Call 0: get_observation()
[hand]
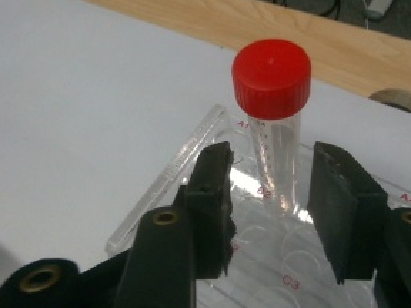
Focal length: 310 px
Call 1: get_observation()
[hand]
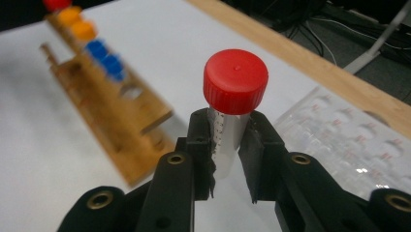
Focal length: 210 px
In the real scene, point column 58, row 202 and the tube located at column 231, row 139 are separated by 22.9 centimetres, point to point.
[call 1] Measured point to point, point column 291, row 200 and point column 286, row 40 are 44.9 centimetres apart.
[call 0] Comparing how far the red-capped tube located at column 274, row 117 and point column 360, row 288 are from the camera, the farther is point column 360, row 288.
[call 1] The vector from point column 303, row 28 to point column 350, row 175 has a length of 172.6 centimetres.
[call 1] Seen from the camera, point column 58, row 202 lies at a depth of 22.0 centimetres.
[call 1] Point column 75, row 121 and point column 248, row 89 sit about 29.3 centimetres from each other.
